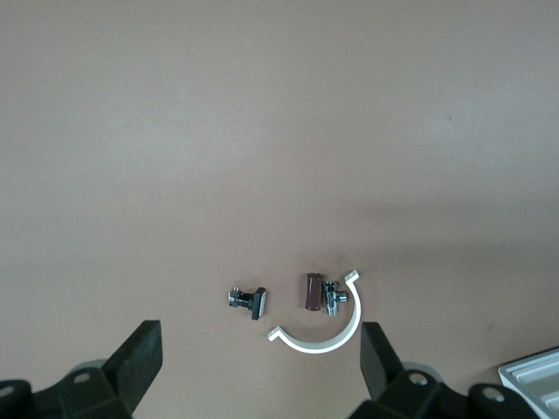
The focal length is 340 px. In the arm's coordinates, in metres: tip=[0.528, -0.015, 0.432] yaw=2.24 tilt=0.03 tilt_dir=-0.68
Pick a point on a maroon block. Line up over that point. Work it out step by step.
Maroon block: pixel (313, 290)
Going straight down, the gripper lands at: (284, 225)
Error right in the picture: about 0.049 m
Error up in the picture: about -0.112 m
Picture right, in the arm's axes = (cos(yaw), sin(yaw)) = (cos(2.24), sin(2.24)) = (-0.620, 0.784)
Picture up, in the arm's axes = (-sin(yaw), cos(yaw)) = (-0.784, -0.620)
Move = error right * picture right + error up * picture up = 0.049 * (-0.620, 0.784) + (-0.112) * (-0.784, -0.620) = (0.057, 0.108) m
Goal = tip + move = (0.528, -0.015) + (0.057, 0.108) = (0.585, 0.093) m
Length of the move = sqrt(0.057^2 + 0.108^2) = 0.122 m
Already lined up (within 0.02 m)? 0.122 >= 0.02, so no
